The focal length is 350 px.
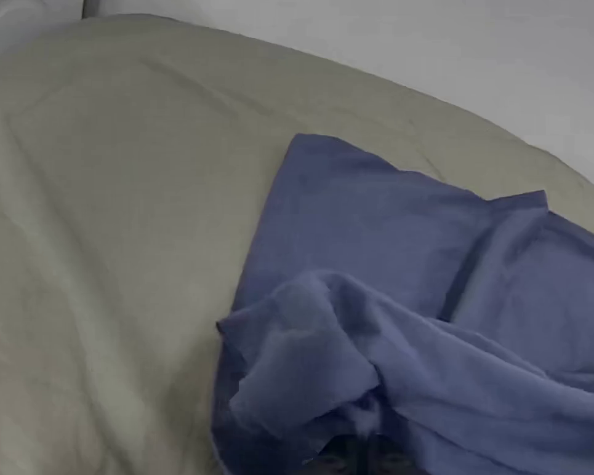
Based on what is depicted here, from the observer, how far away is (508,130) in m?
0.820

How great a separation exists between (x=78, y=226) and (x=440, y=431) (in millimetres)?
214

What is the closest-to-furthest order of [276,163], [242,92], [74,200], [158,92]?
1. [74,200]
2. [276,163]
3. [158,92]
4. [242,92]

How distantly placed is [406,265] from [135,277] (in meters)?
0.154

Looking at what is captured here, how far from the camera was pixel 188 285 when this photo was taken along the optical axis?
0.165 metres

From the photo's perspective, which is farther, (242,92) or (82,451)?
(242,92)

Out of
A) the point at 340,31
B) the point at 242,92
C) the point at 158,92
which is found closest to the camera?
the point at 158,92

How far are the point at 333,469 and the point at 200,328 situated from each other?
91 millimetres

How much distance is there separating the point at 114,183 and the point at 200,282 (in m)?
0.105

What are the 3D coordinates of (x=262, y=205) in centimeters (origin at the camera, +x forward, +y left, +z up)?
(22.6, 2.2, 2.1)

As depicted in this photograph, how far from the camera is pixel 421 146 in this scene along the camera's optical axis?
40.9 centimetres

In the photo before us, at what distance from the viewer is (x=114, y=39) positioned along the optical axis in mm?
549

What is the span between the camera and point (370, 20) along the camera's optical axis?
2.543ft

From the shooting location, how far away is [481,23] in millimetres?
699

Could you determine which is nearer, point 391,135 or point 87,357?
point 87,357

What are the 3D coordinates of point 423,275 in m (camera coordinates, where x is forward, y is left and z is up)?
(0.204, -0.077, -0.022)

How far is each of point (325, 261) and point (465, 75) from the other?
837 millimetres

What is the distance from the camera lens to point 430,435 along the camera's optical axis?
0.123 meters

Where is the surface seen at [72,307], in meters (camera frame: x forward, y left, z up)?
(0.141, 0.105, -0.027)

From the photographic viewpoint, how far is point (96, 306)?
0.475 ft

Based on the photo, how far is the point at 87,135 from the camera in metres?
0.256

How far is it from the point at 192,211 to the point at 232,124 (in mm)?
139

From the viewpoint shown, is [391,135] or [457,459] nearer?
[457,459]
